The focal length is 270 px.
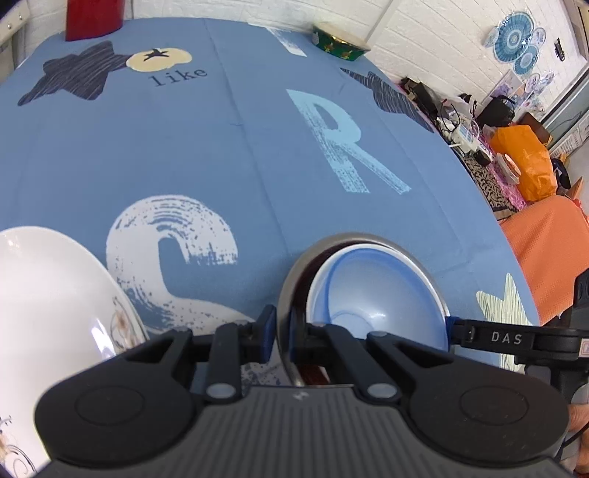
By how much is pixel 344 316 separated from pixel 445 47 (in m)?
1.09

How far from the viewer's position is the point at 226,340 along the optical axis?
0.09 meters

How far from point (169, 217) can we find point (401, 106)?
0.54m

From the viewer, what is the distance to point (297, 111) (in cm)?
34.5

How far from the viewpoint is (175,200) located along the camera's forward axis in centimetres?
21.1

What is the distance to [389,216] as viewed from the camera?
0.30 meters

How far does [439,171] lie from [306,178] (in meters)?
0.28

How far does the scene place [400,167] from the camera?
37.4cm

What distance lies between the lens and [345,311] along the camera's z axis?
18.9 cm

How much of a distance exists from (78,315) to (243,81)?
36.2 centimetres

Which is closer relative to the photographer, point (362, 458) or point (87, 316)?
point (362, 458)

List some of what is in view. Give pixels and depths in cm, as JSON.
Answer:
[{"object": "tilted blue bowl", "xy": [379, 294], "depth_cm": 19.5}, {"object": "blue-clothed tabletop", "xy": [184, 147], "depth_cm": 24.2}]

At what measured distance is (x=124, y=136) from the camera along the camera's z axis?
8.68 inches

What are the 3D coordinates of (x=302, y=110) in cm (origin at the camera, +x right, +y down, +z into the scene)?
(-0.3, -18.6, 35.2)

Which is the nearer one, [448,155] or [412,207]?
[412,207]

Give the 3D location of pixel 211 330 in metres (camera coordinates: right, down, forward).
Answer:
(-0.063, 0.059, 0.174)

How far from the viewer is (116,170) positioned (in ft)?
0.66

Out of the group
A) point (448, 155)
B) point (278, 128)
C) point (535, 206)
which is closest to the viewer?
point (278, 128)
